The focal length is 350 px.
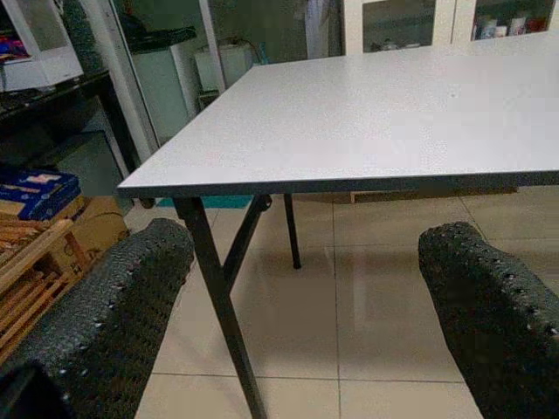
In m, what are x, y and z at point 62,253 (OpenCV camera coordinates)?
(-0.701, 0.149, 1.124)

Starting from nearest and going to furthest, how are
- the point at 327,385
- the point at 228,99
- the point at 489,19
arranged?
the point at 228,99, the point at 327,385, the point at 489,19

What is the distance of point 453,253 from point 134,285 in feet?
0.239

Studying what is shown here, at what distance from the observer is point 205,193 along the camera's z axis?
43.5 centimetres

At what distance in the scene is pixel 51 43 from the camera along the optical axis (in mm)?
1244

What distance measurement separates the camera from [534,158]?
14.03 inches

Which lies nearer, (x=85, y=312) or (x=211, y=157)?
(x=85, y=312)

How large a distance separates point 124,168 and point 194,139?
1406mm

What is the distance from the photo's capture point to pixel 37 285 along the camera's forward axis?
1.021 m

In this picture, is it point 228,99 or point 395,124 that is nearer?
point 395,124

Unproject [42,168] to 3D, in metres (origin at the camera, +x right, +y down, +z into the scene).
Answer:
(-0.933, -0.155, 1.368)

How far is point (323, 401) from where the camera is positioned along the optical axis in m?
0.908

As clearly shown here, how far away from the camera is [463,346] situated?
83 millimetres

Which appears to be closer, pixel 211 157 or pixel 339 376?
pixel 211 157

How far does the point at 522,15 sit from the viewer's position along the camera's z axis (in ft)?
4.021

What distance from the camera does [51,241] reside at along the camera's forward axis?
2.810 feet

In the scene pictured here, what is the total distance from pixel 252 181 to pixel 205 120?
28.5 cm

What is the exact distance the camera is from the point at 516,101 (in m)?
0.499

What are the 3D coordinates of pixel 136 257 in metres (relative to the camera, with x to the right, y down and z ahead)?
(-0.030, 0.011, 0.074)

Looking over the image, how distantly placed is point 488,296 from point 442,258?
0.73 inches

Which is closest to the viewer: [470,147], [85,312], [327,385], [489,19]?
[85,312]

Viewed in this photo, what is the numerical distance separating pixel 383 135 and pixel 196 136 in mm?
293

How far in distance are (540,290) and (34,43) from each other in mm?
1526
